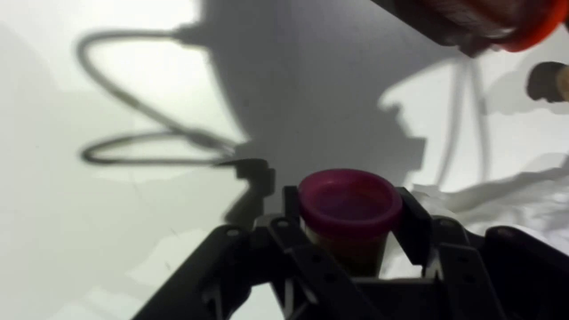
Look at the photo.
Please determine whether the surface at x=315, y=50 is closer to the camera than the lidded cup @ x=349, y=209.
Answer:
Nope.
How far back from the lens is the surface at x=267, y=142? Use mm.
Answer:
~254 millimetres.
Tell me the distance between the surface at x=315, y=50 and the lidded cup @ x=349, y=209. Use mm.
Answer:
~131 millimetres.
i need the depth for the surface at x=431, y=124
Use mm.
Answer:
~273 millimetres.
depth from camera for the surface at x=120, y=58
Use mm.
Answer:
~213 millimetres.
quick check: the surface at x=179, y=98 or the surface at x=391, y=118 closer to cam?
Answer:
The surface at x=179, y=98.
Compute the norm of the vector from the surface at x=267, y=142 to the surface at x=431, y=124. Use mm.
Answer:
~138 millimetres.
